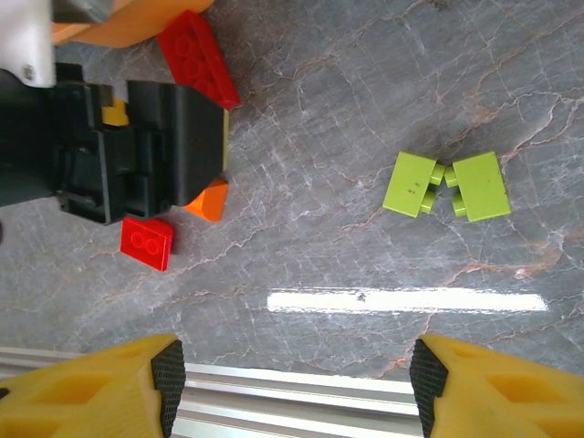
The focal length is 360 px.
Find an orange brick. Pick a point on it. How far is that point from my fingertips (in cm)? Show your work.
Where the fingertips would meet: pixel (297, 350), depth ≈ 9.3 cm
Orange brick: pixel (207, 204), depth ≈ 25.5 cm
Ahead = object depth - fingertip depth = 25.5 - 9.3 = 16.2 cm
Right of the fingertips ≈ -6.3 cm
Down from the fingertips ≈ -4.3 cm
Straight-line distance = √(ahead² + right² + down²) = √(16.2² + (-6.3)² + (-4.3)²) = 17.9 cm
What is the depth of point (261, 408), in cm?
30.1
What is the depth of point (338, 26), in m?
0.22
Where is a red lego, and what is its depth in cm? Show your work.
Pixel: (192, 50)
Edge pixels: (172, 75), (221, 54)
Apparent size = √((221 - 172)² + (75 - 54)²) = 53 px
Actual size ≈ 3.7 cm
Depth = focal length × actual size / apparent size = 360 × 3.7 / 53 = 25.1 cm
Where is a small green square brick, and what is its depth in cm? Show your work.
Pixel: (408, 195)
Edge pixels: (405, 213), (423, 157)
Apparent size = √((423 - 405)² + (213 - 157)²) = 59 px
Actual size ≈ 3.1 cm
Depth = focal length × actual size / apparent size = 360 × 3.1 / 59 = 18.9 cm
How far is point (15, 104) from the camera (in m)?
0.13
